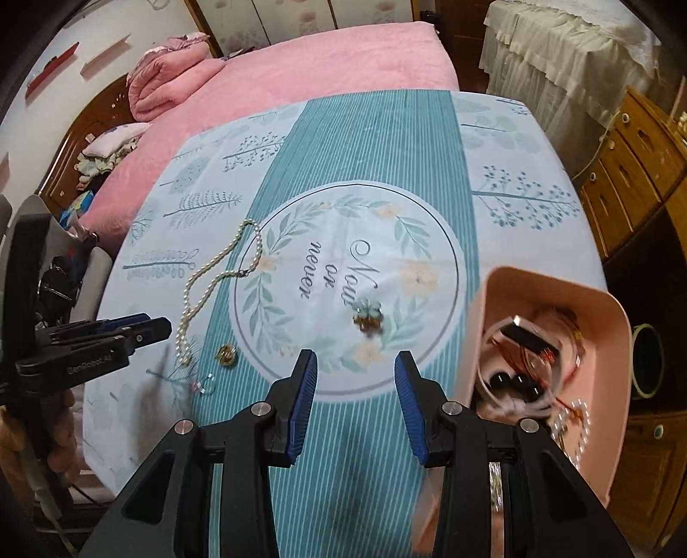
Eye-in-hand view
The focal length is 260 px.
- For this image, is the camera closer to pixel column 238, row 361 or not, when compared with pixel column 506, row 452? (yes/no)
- no
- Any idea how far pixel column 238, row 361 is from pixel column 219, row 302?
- about 2.5 inches
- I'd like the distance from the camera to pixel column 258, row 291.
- about 8.8 inches
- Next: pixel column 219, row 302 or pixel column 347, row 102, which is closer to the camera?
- pixel column 219, row 302
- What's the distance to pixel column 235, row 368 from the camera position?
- about 7.9 inches
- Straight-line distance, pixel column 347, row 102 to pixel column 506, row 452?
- about 17.3 inches
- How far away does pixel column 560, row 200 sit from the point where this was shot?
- about 8.0 inches
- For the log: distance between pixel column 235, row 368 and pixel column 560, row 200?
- about 14.0 inches
